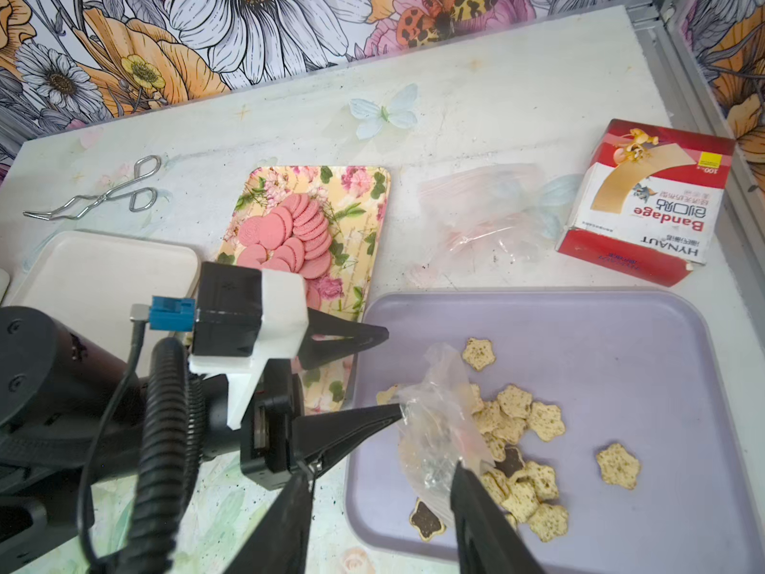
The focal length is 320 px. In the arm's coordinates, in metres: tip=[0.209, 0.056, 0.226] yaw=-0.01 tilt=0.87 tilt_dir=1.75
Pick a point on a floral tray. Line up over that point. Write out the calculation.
Floral tray: at (350, 190)
Spot straight below the gripper: (435, 453)
Gap right in the picture ≈ -0.094 m
Gap up in the picture ≈ 0.292 m
Picture right, in the arm's axes = (cos(yaw), sin(yaw)) = (cos(-0.01), sin(-0.01)) = (1.000, -0.010)
Picture up, in the arm's axes = (-sin(yaw), cos(yaw)) = (0.010, 1.000)
Move = gap right * picture right + gap up * picture up = -0.094 * (1.000, -0.010) + 0.292 * (0.010, 1.000) = (-0.091, 0.293) m
Goal = tip + move = (0.209, 0.056) + (-0.091, 0.293) = (0.118, 0.349) m
Distance to move = sqrt((-0.091)^2 + 0.293^2) = 0.307 m
Lined up already (within 0.02 m)? 0.307 >= 0.02, so no
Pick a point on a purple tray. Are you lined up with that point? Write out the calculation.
Purple tray: at (608, 353)
Spot straight below the gripper: (435, 453)
Gap right in the picture ≈ 0.161 m
Gap up in the picture ≈ 0.081 m
Picture right, in the arm's axes = (cos(yaw), sin(yaw)) = (cos(-0.01), sin(-0.01)) = (1.000, -0.010)
Picture up, in the arm's axes = (-sin(yaw), cos(yaw)) = (0.010, 1.000)
Move = gap right * picture right + gap up * picture up = 0.161 * (1.000, -0.010) + 0.081 * (0.010, 1.000) = (0.162, 0.079) m
Goal = tip + move = (0.209, 0.056) + (0.162, 0.079) = (0.371, 0.135) m
Distance to move = sqrt(0.162^2 + 0.079^2) = 0.180 m
Lined up (within 0.02 m)? 0.180 >= 0.02, so no
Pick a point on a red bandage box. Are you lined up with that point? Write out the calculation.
Red bandage box: at (640, 224)
Spot straight below the gripper: (435, 453)
Gap right in the picture ≈ 0.196 m
Gap up in the picture ≈ 0.181 m
Picture right, in the arm's axes = (cos(yaw), sin(yaw)) = (cos(-0.01), sin(-0.01)) = (1.000, -0.010)
Picture up, in the arm's axes = (-sin(yaw), cos(yaw)) = (0.010, 1.000)
Move = gap right * picture right + gap up * picture up = 0.196 * (1.000, -0.010) + 0.181 * (0.010, 1.000) = (0.198, 0.179) m
Goal = tip + move = (0.209, 0.056) + (0.198, 0.179) = (0.407, 0.235) m
Distance to move = sqrt(0.198^2 + 0.179^2) = 0.267 m
Lined up (within 0.02 m)? 0.267 >= 0.02, so no
